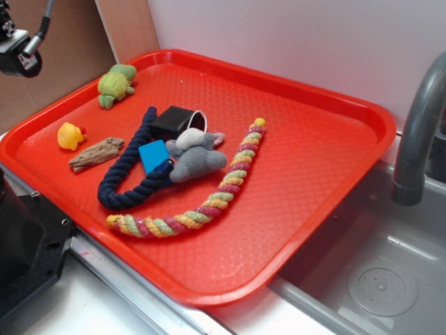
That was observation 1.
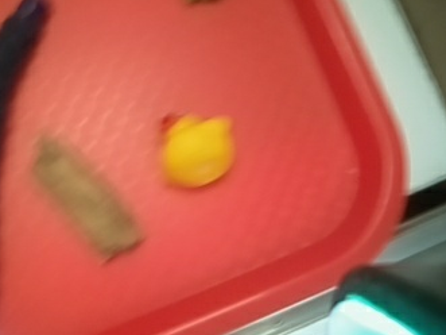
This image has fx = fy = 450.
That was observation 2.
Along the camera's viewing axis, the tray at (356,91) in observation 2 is 23.0 centimeters out.
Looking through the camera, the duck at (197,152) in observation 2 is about 21.0 centimeters away.
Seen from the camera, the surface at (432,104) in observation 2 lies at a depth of 25.5 centimeters.
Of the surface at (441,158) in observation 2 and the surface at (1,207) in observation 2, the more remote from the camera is the surface at (441,158) in observation 2.
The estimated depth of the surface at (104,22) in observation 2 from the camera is 21.8 centimeters.
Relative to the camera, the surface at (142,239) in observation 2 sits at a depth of 20.4 centimeters.
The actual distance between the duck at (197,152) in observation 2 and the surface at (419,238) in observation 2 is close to 12.6 centimeters.
